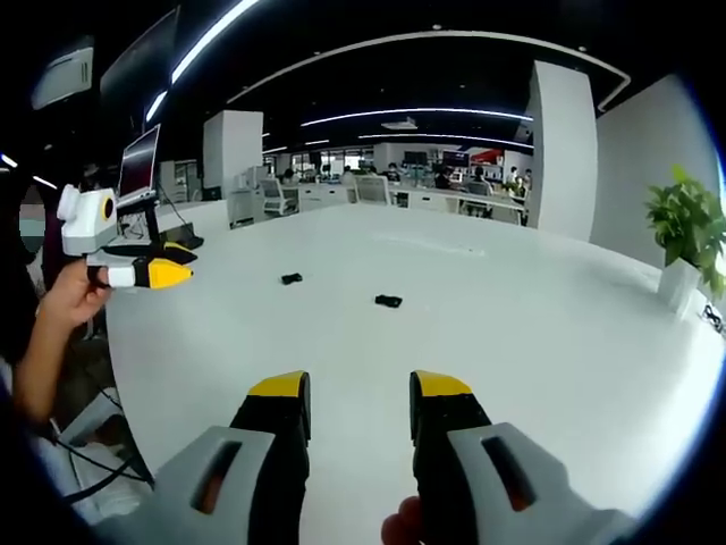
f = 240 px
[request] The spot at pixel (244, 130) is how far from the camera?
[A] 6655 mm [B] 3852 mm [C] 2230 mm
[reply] [B] 3852 mm
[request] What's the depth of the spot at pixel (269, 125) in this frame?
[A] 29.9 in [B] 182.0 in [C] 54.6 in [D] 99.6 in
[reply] [B] 182.0 in
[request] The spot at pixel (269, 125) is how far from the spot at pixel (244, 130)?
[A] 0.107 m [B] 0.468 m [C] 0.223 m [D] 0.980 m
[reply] [D] 0.980 m
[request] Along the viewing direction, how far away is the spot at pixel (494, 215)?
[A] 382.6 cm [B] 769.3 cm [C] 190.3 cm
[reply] [A] 382.6 cm
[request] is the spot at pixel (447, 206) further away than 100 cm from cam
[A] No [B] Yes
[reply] [B] Yes
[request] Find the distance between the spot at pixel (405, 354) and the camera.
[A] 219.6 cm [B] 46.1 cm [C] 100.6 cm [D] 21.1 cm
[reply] [D] 21.1 cm
